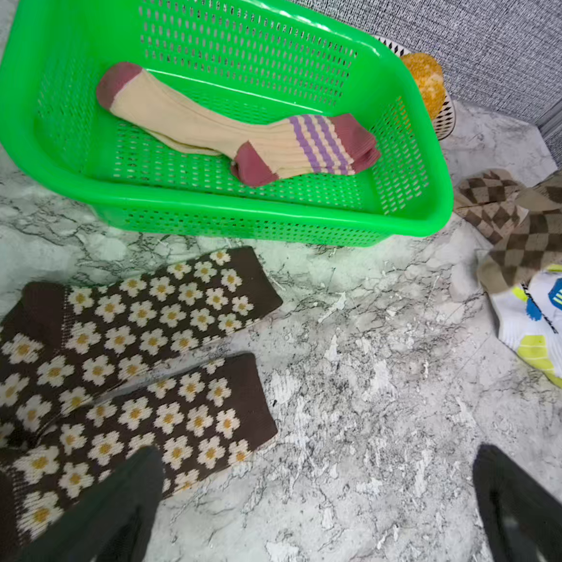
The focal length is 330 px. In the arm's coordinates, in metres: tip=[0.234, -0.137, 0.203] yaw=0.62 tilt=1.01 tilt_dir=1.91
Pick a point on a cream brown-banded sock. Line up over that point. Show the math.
Cream brown-banded sock: at (303, 144)
Spot straight below the gripper: (213, 458)
Gap right in the image: about 0.060 m
Gap up in the image: about 0.311 m
Image right, in the arm's axes = (cos(yaw), sin(yaw)) = (cos(0.62), sin(0.62)) = (0.814, 0.581)
Image up, in the arm's axes = (-sin(yaw), cos(yaw)) = (-0.581, 0.814)
Move = gap right * image right + gap up * image up = 0.060 * (0.814, 0.581) + 0.311 * (-0.581, 0.814) = (-0.132, 0.288) m
Goal = tip + move = (0.234, -0.137) + (-0.132, 0.288) = (0.102, 0.151) m
Distance to move = sqrt((-0.132)^2 + 0.288^2) = 0.317 m
Lined up to begin with (within 0.02 m)? 0.317 >= 0.02, so no
